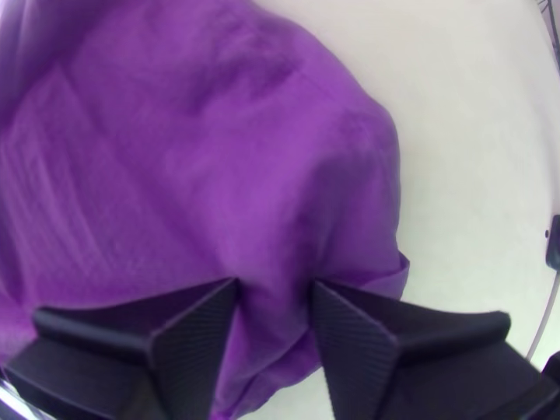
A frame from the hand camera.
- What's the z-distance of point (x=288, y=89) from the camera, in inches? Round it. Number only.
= 5
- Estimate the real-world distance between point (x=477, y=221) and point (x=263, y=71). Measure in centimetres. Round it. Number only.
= 15
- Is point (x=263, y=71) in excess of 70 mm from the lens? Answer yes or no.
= Yes.
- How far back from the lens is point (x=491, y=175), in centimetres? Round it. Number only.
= 13
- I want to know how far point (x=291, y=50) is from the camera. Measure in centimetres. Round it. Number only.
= 12
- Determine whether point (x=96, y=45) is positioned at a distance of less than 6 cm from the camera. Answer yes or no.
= No.
